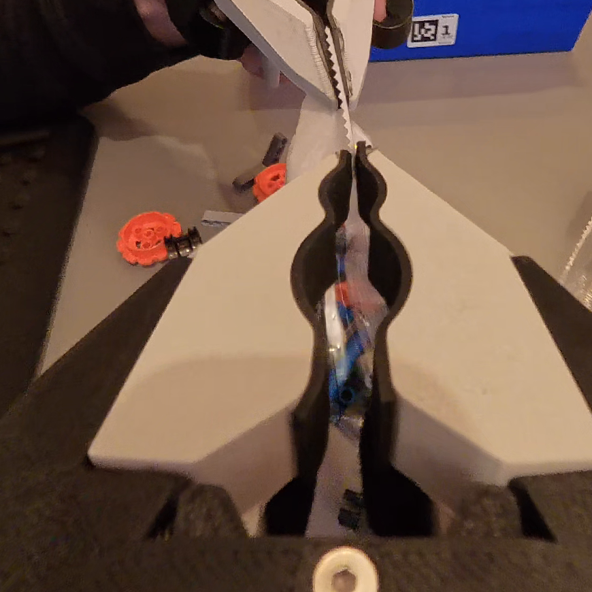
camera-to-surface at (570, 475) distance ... 2.5 in
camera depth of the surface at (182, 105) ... 17.3 in
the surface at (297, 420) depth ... 2.9 in
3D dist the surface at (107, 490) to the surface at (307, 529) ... 9.2 in
